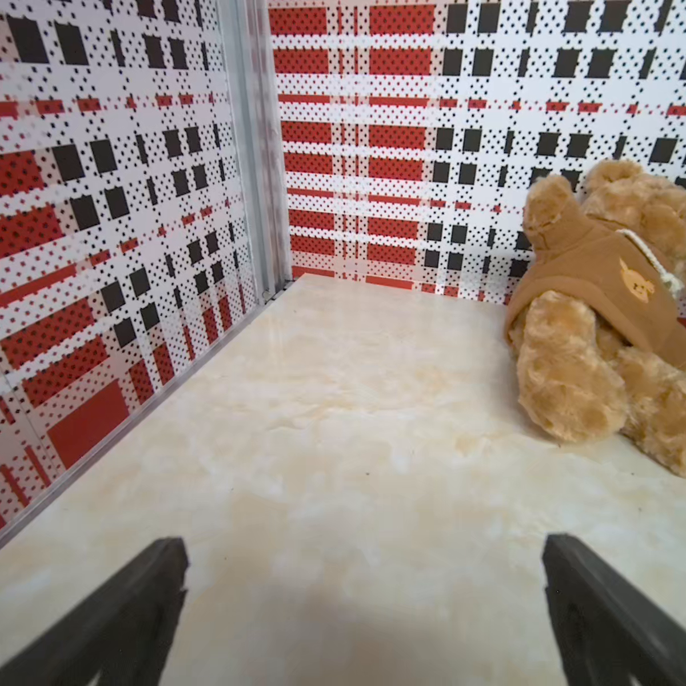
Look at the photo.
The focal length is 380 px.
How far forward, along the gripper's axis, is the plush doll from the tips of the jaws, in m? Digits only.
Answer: 0.215
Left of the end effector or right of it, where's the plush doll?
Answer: right
